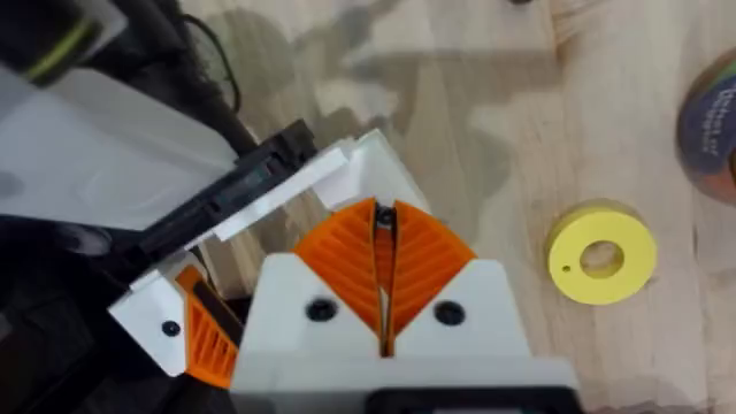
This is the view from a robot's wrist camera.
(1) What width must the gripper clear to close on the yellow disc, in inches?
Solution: 3.4 inches
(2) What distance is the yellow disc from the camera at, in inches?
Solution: 14.0 inches
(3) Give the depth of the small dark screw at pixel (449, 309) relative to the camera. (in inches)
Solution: 5.4 inches
